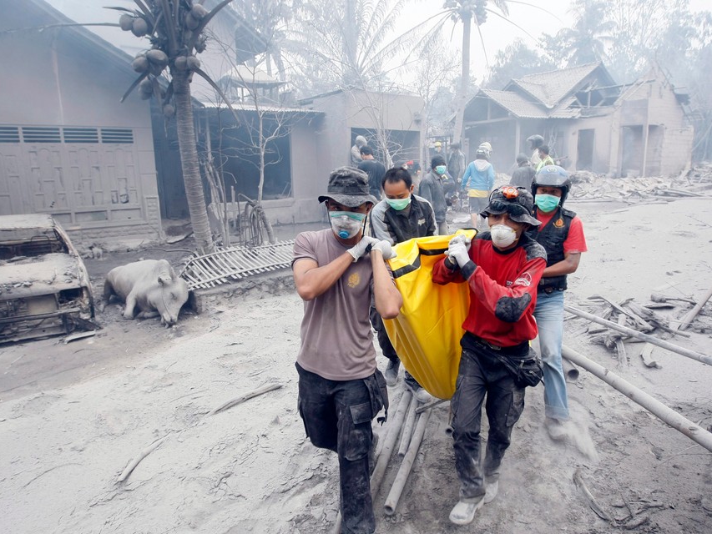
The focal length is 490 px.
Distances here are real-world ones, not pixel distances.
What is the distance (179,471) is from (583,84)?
25.8 metres

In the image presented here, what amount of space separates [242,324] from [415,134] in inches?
413

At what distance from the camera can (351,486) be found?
2.54 metres

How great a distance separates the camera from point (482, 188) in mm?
9603

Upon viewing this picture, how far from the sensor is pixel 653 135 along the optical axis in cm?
2201

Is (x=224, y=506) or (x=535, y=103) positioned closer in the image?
(x=224, y=506)

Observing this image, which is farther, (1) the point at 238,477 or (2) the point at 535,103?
(2) the point at 535,103

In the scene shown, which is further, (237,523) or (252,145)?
(252,145)

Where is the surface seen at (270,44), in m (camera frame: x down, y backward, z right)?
(-5.96, -13.10, -2.29)

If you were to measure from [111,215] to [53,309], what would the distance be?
220 inches

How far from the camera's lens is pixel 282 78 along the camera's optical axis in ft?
52.1

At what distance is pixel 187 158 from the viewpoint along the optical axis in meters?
8.41

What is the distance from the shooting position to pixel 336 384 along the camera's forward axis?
2.55m

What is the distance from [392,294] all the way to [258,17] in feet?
51.4

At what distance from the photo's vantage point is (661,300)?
5.79m

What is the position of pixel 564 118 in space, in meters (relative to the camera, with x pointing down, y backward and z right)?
(-6.84, -22.15, 9.65)

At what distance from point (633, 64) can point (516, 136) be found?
29.8m

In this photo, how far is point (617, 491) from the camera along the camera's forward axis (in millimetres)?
2838

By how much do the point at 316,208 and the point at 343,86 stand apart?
3.52 metres

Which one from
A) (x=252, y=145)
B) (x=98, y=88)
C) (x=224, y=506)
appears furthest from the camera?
(x=252, y=145)

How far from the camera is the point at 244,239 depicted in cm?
954

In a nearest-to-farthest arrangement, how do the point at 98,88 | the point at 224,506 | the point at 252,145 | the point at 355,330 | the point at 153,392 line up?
the point at 355,330
the point at 224,506
the point at 153,392
the point at 98,88
the point at 252,145

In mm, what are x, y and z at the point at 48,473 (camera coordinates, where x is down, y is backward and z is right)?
(1485, -3565, -2204)
